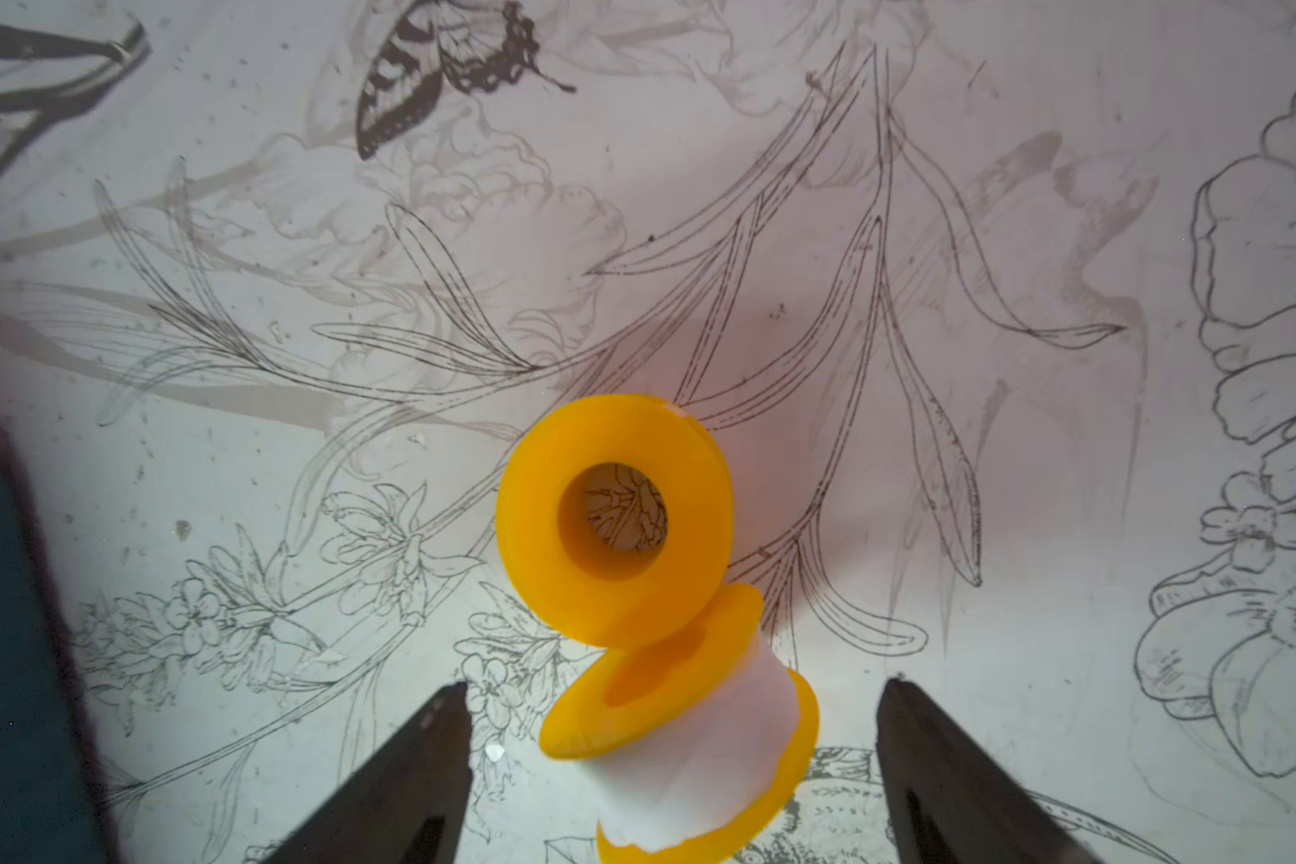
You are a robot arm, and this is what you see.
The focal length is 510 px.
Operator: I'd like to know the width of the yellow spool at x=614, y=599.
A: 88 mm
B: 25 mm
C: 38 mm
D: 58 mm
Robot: D
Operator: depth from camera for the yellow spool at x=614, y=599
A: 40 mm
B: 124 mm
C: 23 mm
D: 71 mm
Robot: B
